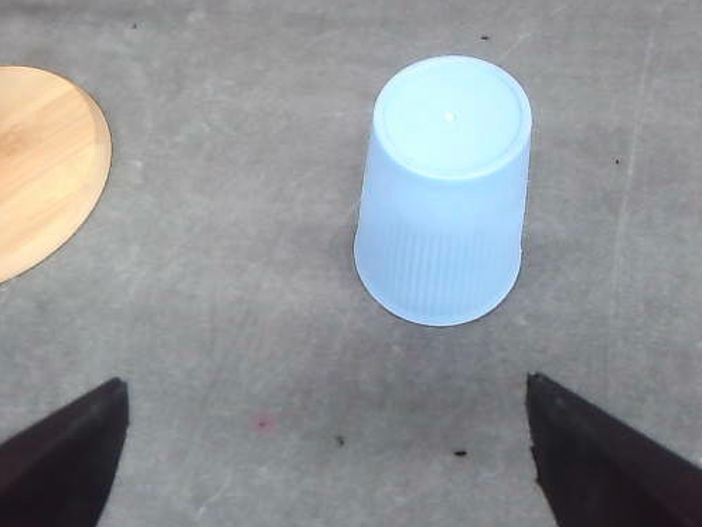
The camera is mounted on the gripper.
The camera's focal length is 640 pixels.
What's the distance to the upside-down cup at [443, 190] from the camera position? Approximately 22.6 centimeters.
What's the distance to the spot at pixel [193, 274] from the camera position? Approximately 33.1 centimeters.
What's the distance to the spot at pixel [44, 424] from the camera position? Approximately 10.3 centimeters.
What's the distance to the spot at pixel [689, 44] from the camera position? Approximately 37.8 centimeters.
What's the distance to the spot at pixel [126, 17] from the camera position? Approximately 41.7 centimeters.
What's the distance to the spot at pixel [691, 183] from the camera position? Approximately 33.8 centimeters.
